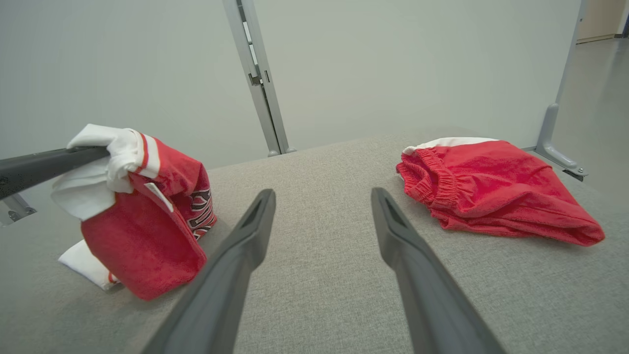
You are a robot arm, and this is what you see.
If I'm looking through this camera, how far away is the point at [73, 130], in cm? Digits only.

76.8

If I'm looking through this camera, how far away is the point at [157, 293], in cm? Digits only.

22.9

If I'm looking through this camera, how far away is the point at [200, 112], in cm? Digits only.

78.6

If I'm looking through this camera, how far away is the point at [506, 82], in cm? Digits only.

79.6

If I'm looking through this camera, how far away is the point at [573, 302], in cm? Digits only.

18.2

